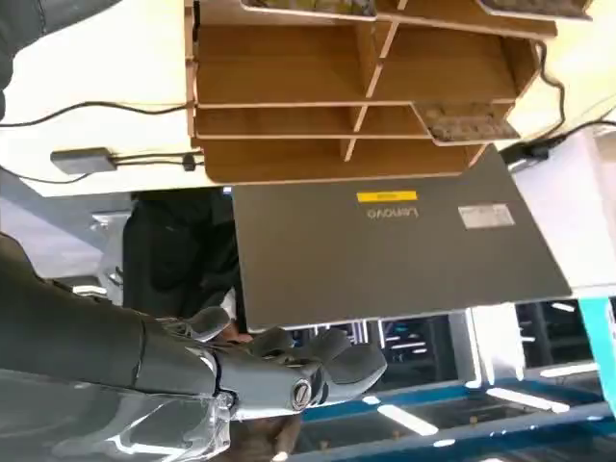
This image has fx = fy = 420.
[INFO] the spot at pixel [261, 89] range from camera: 23 centimetres.
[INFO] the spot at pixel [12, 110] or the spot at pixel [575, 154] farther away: The spot at pixel [575, 154].
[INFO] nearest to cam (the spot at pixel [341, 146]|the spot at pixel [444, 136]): The spot at pixel [444, 136].
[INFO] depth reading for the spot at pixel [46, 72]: 35 centimetres.
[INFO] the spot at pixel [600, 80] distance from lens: 50 centimetres.
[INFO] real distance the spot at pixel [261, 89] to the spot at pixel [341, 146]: 8 centimetres.
